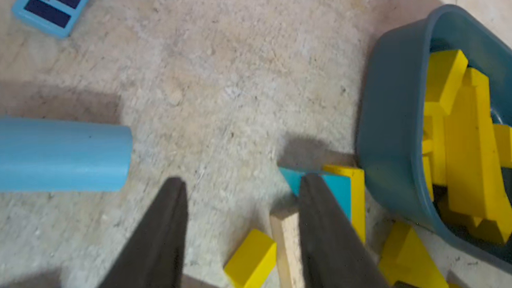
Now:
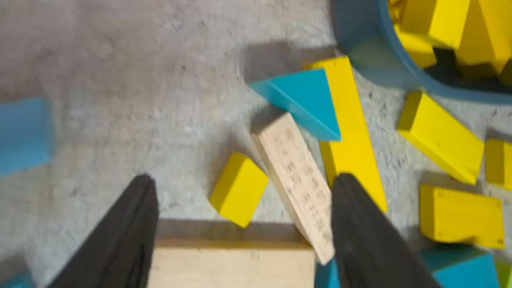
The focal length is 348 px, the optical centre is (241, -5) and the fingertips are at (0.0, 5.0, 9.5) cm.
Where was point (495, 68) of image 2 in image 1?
[473, 221]
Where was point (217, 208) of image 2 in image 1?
[228, 278]
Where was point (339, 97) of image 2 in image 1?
[353, 207]
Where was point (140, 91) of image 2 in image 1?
[193, 145]
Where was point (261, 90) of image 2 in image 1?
[288, 177]
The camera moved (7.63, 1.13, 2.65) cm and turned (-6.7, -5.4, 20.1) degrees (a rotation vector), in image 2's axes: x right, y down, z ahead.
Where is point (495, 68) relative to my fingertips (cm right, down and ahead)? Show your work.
Same point in image 1: (473, 221)
Lens distortion: small
With the camera's turn undone = (473, 221) rotated by (6.7, 5.4, -20.1) degrees = (569, 84)
Parallax in x = 569 − 495 = 74 px
Pixels from centre = 569 − 241 = 328 px
Depth = (focal length × move right − pixels from centre × move ahead) ÷ parallax = (348 × 7.63 − 328 × 2.65) ÷ 74 = (2655.24 − 869.2) ÷ 74 = 1786.04 ÷ 74 = 24.1 cm
Right of the camera ≈ 17.6 cm
Down from the camera ≈ 4.7 cm
From the fingertips = (right, down, depth) − fingertips = (17.6, 4.7, 24.1) − (0.0, 5.0, 9.5) = (17.6, -0.3, 14.6) cm
Would closing now pinch that exact spot? no
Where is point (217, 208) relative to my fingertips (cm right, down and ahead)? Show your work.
Same point in image 1: (228, 278)
Lens distortion: small
With the camera's turn undone = (228, 278) rotated by (6.7, 5.4, -20.1) degrees = (345, 203)
Parallax in x = 345 − 217 = 128 px
Pixels from centre = 345 − 241 = 104 px
Depth = (focal length × move right − pixels from centre × move ahead) ÷ parallax = (348 × 7.63 − 104 × 2.65) ÷ 128 = (2655.24 − 275.6) ÷ 128 = 2379.64 ÷ 128 = 18.6 cm
Right of the camera ≈ -1.3 cm
Down from the camera ≈ 10.6 cm
From the fingertips = (right, down, depth) − fingertips = (-1.3, 10.6, 18.6) − (0.0, 5.0, 9.5) = (-1.3, 5.6, 9.1) cm
Would closing now pinch that exact spot? no
